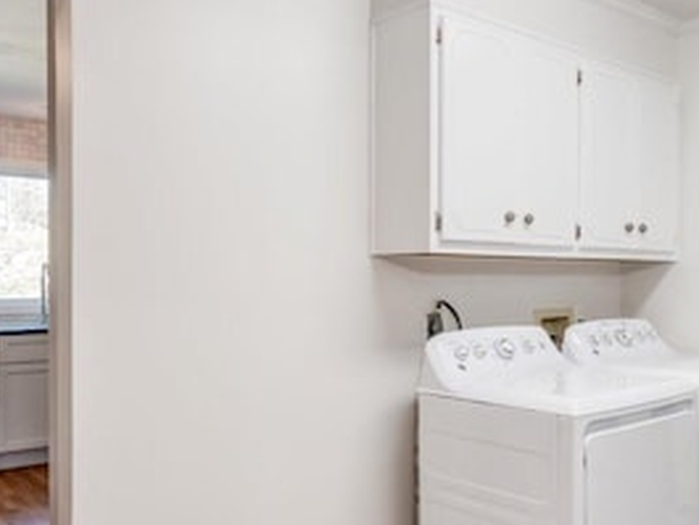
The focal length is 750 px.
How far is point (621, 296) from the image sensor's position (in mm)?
3558

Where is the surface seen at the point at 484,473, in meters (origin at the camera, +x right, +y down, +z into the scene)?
(0.42, 0.65, 2.28)

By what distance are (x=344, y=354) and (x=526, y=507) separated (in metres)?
0.81

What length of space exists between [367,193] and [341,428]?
82 centimetres

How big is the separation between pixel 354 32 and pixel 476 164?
2.05 ft

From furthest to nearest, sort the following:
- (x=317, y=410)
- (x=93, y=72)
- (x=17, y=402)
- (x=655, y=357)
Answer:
(x=17, y=402)
(x=655, y=357)
(x=317, y=410)
(x=93, y=72)

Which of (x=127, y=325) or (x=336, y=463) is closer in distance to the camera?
(x=127, y=325)

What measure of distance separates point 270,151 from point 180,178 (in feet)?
1.03

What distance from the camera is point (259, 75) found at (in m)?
2.43

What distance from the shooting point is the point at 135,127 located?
86.4 inches

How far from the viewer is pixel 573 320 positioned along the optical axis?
3303 mm

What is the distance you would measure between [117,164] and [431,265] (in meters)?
1.18

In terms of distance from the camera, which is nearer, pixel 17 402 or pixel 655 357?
pixel 655 357

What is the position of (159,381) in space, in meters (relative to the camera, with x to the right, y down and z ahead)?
(-0.53, 0.34, 2.22)

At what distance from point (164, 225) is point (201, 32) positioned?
59cm

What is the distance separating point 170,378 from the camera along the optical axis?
7.35 feet

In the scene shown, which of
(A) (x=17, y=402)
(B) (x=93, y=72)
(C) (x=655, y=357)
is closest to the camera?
(B) (x=93, y=72)

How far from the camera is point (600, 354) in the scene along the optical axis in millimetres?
2887

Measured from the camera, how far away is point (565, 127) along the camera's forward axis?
9.15ft

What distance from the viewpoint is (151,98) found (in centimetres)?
222

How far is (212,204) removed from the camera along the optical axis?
2325mm

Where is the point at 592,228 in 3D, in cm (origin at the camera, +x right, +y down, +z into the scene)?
(96, -13, 287)
